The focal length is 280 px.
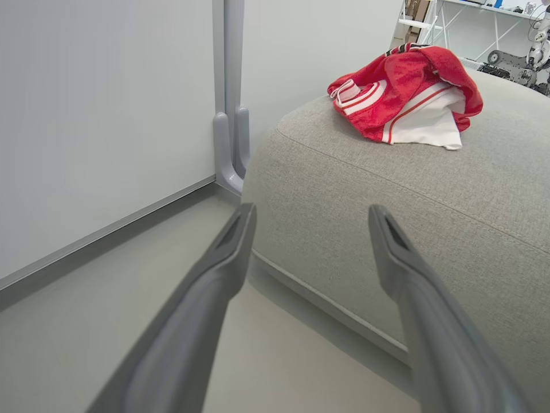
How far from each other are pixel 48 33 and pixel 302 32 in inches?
22.57

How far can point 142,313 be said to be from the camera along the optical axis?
1.678 ft

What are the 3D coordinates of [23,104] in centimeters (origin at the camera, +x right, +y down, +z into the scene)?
(-32.7, -13.2, 37.5)

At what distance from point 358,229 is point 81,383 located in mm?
452

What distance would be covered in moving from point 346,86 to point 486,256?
0.925 ft

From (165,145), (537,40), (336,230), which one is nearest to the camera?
(336,230)

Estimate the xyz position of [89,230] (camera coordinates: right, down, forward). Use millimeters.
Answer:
(-336, 44, 535)

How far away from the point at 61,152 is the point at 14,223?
0.404 ft

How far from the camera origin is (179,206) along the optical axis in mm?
737

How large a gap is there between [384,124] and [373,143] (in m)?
0.030

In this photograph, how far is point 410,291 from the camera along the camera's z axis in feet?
0.239

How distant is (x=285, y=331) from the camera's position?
1.660 ft

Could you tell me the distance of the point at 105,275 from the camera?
1.855 ft

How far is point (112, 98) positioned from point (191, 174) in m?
0.239

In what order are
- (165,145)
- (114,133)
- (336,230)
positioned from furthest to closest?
1. (165,145)
2. (114,133)
3. (336,230)

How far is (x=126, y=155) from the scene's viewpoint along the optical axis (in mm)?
522

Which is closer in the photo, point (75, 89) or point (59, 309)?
point (75, 89)

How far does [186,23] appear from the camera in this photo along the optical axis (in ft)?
1.604

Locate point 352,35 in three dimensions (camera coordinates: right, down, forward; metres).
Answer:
(0.270, -0.598, 0.926)

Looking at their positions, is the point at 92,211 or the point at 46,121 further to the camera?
the point at 92,211

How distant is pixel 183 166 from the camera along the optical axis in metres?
0.636

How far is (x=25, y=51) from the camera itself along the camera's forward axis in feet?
1.146

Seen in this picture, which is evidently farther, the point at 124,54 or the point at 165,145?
the point at 165,145
